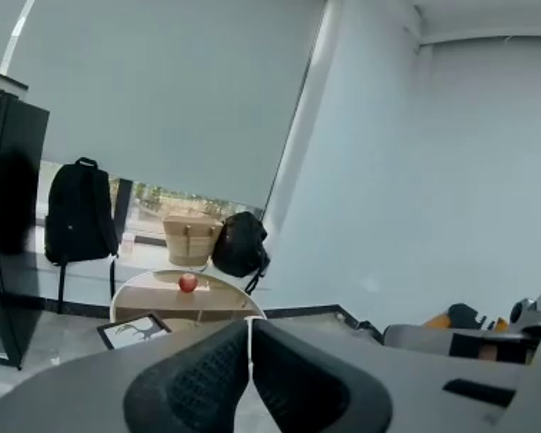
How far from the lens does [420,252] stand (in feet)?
5.174

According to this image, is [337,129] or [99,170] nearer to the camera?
[99,170]

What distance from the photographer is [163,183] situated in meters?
1.139

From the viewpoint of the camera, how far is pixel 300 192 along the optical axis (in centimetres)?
137.2

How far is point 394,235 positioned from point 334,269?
1.981 ft

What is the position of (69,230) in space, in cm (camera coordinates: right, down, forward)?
(-91.4, 6.9, 75.3)

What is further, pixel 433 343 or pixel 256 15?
pixel 256 15

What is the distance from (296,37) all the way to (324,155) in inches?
33.83

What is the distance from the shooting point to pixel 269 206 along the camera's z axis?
5.021ft

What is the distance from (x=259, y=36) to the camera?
1.137 meters

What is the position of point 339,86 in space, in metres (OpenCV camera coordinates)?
(0.465, -0.852, 1.288)

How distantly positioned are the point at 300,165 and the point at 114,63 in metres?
1.207

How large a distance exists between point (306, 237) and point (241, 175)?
61.7 centimetres

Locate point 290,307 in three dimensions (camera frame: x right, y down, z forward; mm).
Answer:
(169, 737, 1681)

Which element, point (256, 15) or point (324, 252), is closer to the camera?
point (256, 15)

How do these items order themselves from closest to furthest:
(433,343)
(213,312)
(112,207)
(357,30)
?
(433,343), (213,312), (112,207), (357,30)

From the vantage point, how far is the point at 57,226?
71.7 centimetres

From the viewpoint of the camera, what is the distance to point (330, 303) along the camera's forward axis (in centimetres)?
193.9

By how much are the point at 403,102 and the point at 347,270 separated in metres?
1.577

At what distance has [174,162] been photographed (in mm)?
1137

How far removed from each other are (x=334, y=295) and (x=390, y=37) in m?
2.306

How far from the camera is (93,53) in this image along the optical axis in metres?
0.737

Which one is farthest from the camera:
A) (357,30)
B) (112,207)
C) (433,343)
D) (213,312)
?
(357,30)
